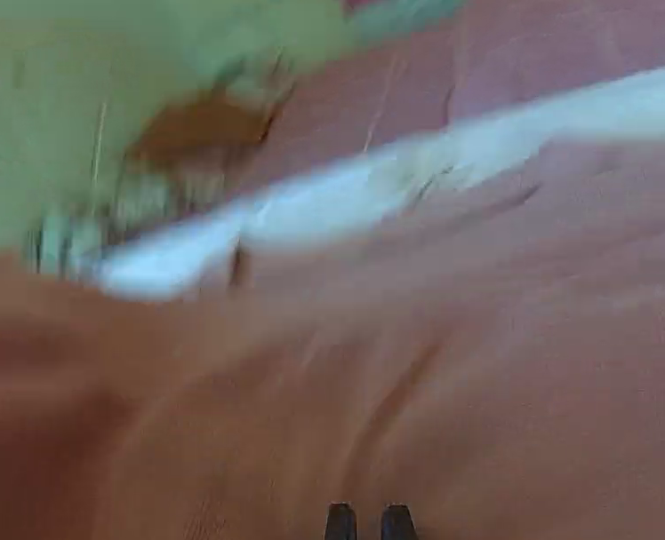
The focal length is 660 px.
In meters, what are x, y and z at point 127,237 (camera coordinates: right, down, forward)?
(-0.407, -0.072, 1.287)

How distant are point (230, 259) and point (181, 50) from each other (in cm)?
222.8

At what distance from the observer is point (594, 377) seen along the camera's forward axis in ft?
0.525

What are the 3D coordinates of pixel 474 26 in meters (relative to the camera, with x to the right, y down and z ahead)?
(0.307, -0.555, 1.405)

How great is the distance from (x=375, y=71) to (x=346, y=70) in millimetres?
160

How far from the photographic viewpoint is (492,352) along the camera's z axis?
7.22 inches

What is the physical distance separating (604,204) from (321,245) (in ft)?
0.440

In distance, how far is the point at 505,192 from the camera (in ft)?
0.869

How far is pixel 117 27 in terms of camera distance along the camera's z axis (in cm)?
201.2

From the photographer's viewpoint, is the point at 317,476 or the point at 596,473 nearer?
the point at 596,473

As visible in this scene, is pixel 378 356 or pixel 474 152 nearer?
pixel 378 356

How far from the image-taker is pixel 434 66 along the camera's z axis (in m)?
1.426

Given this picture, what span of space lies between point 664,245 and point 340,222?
6.48 inches

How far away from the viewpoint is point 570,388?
0.161 m

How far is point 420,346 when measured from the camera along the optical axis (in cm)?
20.0

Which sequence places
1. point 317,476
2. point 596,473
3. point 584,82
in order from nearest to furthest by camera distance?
point 596,473
point 317,476
point 584,82

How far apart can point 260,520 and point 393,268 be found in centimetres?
13.4

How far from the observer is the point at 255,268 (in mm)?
322

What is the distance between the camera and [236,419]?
0.591 ft

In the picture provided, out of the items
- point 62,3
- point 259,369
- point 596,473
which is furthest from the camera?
point 62,3

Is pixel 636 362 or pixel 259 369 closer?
pixel 636 362

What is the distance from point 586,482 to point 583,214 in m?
0.115

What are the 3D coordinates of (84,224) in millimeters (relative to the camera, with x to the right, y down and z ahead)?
(-490, -100, 1257)
